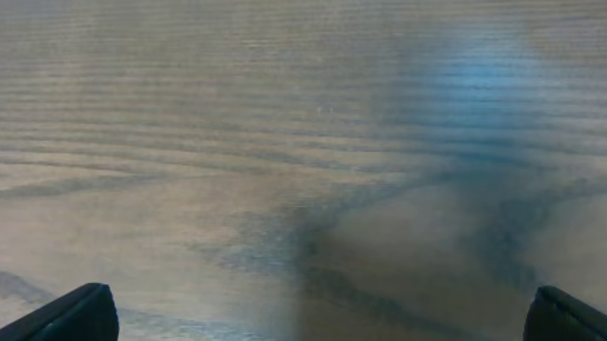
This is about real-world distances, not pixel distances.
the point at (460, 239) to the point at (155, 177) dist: 150 millimeters.
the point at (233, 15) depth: 261 millimeters.
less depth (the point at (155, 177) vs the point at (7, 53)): The point at (155, 177).
